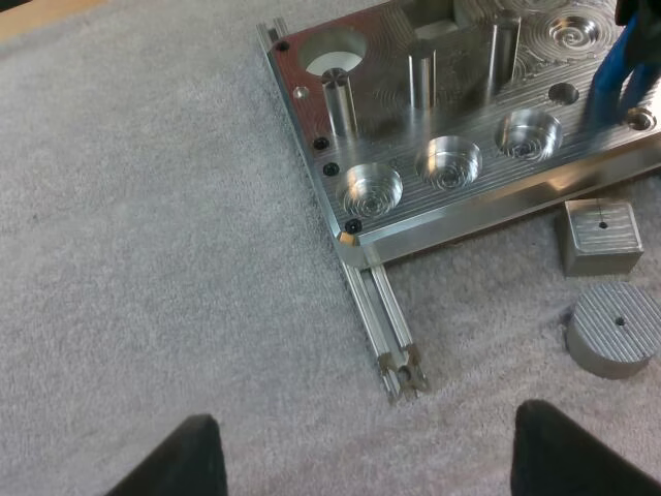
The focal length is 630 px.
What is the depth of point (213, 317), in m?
0.42
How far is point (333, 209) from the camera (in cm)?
38.4
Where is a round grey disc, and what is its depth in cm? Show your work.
Location: (614, 331)
Edges: (599, 375), (632, 286)
Apparent size = √((632 - 599)² + (375 - 286)²) = 95 px
True size ≈ 5.4 cm
Distance = focal length · true size / apparent size = 630 · 5.4 / 95 = 35.8 cm
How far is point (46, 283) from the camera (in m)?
0.45
